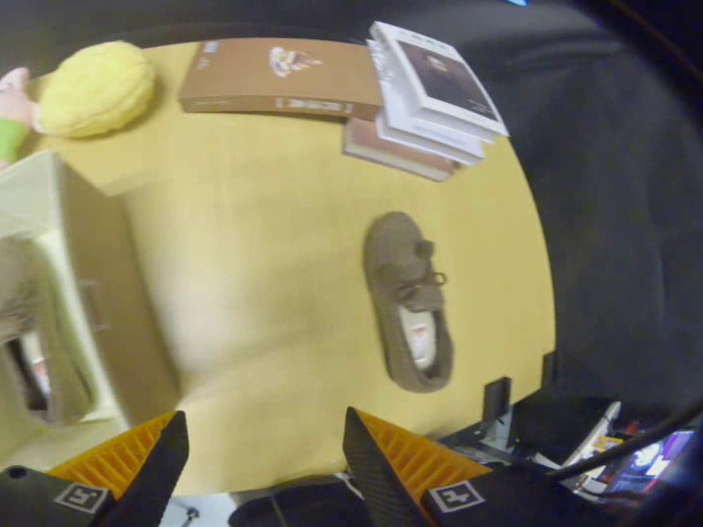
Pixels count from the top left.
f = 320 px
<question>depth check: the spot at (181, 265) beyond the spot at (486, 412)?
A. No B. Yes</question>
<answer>A</answer>
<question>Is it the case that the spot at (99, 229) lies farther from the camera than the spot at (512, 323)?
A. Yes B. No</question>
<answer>B</answer>
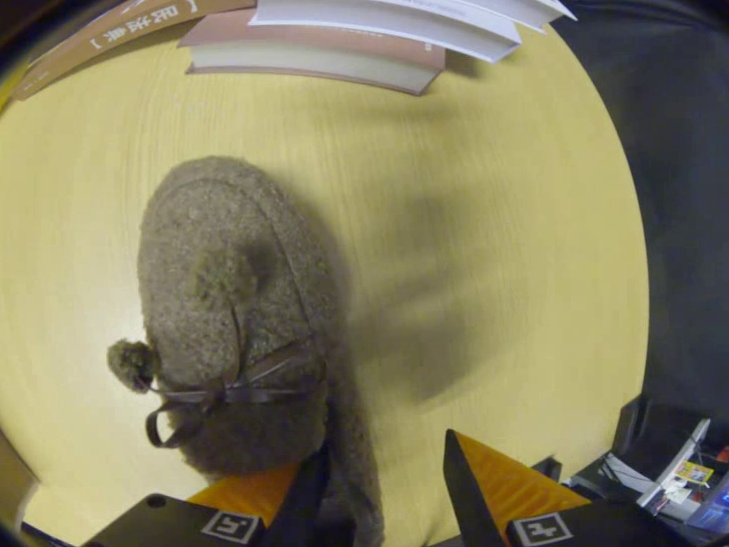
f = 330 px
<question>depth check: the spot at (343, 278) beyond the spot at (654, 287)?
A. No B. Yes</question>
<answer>A</answer>
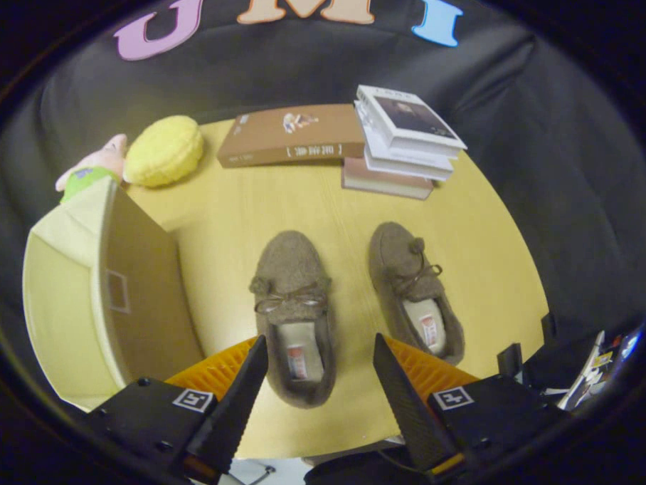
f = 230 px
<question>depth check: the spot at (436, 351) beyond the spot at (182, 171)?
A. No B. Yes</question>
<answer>A</answer>
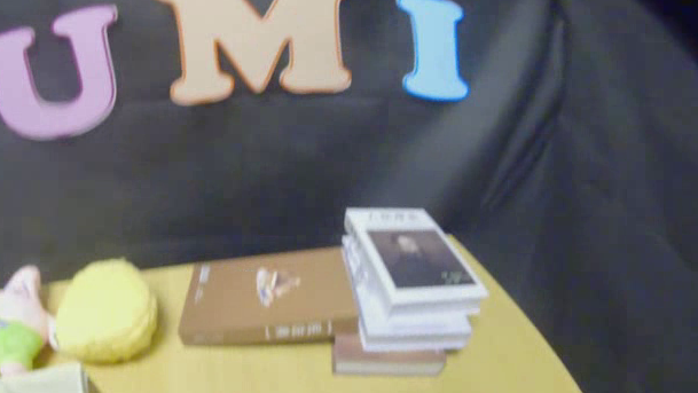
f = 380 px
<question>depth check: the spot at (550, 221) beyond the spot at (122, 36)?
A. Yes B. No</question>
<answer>A</answer>
